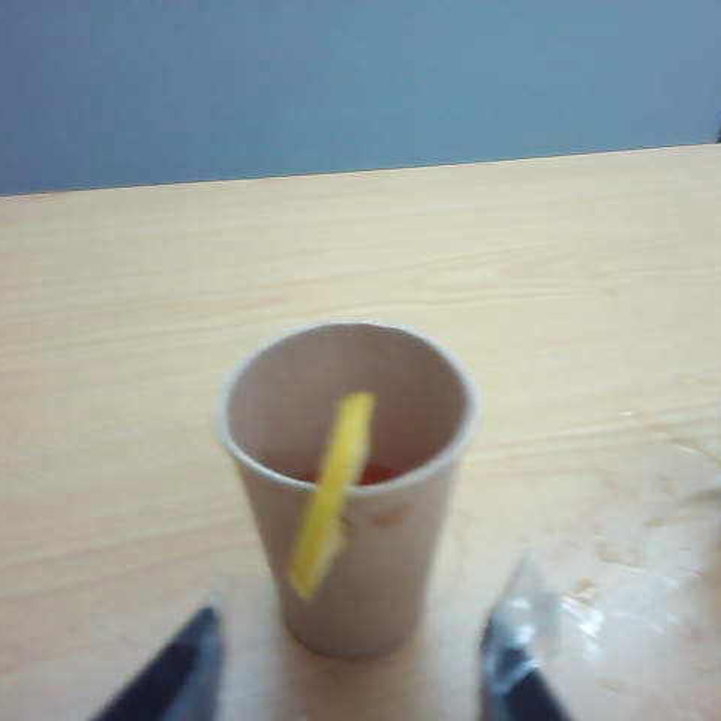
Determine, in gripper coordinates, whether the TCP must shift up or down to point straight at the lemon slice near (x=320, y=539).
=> You'd move down.
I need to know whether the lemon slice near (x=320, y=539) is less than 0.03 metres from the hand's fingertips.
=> No
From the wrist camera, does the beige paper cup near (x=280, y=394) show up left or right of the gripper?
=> Going by the photo, left.
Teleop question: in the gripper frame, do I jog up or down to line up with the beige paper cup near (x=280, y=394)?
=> Go down.
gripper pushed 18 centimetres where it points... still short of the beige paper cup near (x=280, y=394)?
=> No
